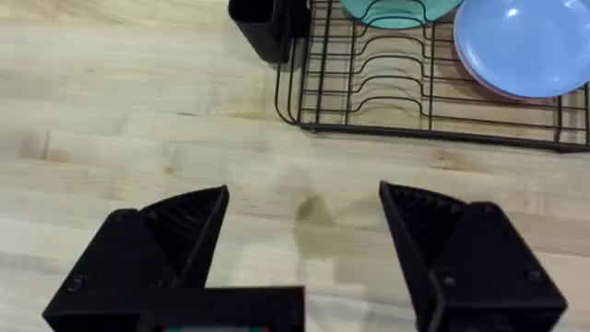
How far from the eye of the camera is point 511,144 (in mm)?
447

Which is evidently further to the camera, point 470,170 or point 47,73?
point 47,73

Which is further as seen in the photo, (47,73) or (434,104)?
(47,73)

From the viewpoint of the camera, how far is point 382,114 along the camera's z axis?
1.541 ft

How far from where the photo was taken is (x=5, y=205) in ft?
1.654

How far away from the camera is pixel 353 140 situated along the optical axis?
1.535 feet

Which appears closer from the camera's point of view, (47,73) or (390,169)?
(390,169)

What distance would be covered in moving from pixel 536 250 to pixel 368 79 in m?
0.309

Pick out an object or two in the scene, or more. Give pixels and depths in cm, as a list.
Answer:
- rack (416, 101): 46.7 cm
- light blue plate (530, 46): 43.5 cm

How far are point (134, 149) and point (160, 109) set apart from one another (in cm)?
7.2

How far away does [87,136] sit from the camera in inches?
20.00

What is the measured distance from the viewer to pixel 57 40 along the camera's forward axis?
54.0 cm

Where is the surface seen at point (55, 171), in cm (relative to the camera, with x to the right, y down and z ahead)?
(-36.5, 1.5, 50.5)

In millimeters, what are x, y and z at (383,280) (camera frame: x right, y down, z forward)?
(110, 155, 437)

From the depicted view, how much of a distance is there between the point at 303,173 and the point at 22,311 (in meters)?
0.445

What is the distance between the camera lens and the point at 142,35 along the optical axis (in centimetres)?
52.6

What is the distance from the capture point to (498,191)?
1.441 ft

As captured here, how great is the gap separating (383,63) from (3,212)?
60.3 centimetres
